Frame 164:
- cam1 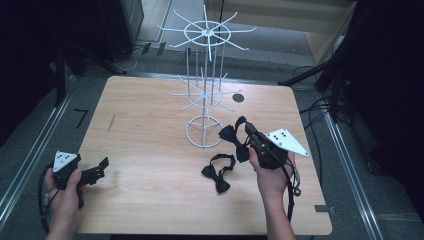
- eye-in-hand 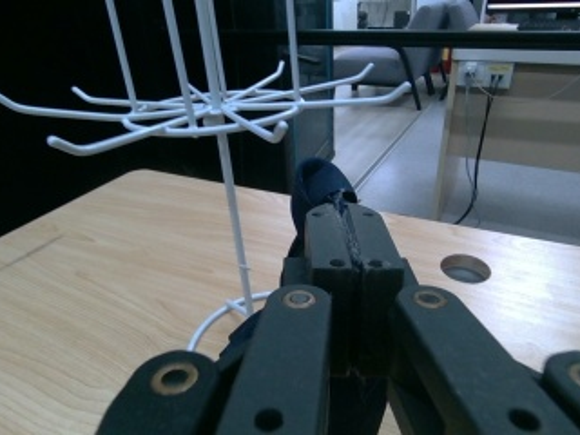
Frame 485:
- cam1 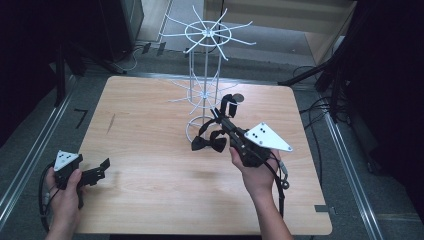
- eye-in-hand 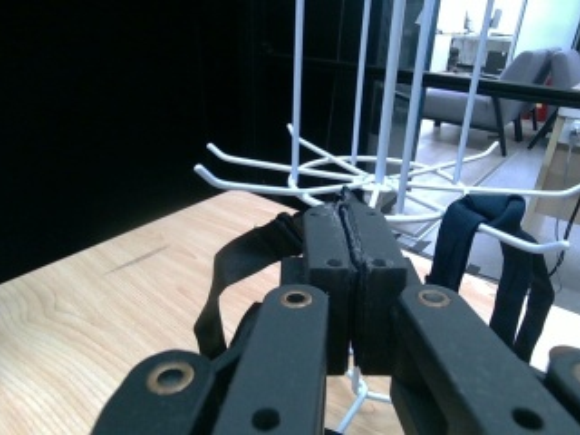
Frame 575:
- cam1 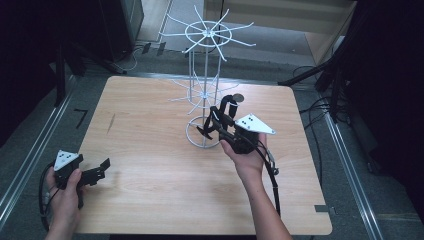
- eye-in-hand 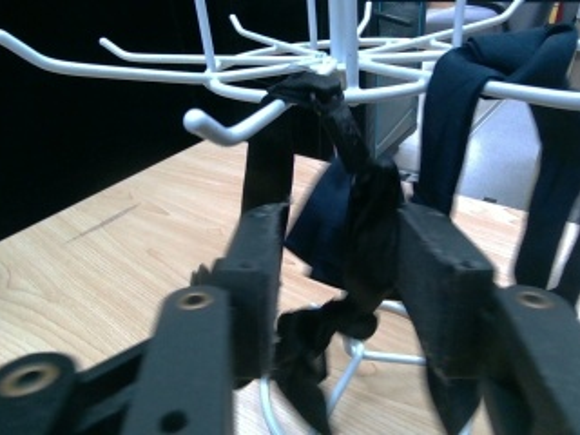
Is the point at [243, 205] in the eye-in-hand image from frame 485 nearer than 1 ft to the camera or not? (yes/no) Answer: no
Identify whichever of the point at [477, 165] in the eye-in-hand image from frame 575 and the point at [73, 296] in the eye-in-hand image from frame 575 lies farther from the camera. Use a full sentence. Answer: Between the point at [73, 296] in the eye-in-hand image from frame 575 and the point at [477, 165] in the eye-in-hand image from frame 575, the one that lies farther from the camera is the point at [477, 165] in the eye-in-hand image from frame 575.
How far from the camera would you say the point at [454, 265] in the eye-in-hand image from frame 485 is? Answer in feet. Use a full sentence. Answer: From the lens, the point at [454, 265] in the eye-in-hand image from frame 485 is about 0.6 ft away.
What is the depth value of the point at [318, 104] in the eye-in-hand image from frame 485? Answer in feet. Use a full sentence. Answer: The depth at the point at [318, 104] in the eye-in-hand image from frame 485 is 4.5 ft.
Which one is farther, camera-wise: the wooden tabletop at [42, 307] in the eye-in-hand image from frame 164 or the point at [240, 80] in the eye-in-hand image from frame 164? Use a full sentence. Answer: Between the wooden tabletop at [42, 307] in the eye-in-hand image from frame 164 and the point at [240, 80] in the eye-in-hand image from frame 164, the greater distance from the camera belongs to the point at [240, 80] in the eye-in-hand image from frame 164.
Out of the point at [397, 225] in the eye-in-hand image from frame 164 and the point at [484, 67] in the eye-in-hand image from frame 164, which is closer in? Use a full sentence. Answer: Of the two, the point at [397, 225] in the eye-in-hand image from frame 164 and the point at [484, 67] in the eye-in-hand image from frame 164, the one nearest the camera is the point at [397, 225] in the eye-in-hand image from frame 164.
